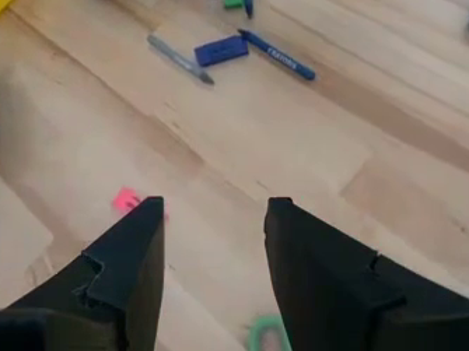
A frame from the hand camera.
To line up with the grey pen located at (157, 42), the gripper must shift left.
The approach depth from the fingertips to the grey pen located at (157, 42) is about 37.1 cm.
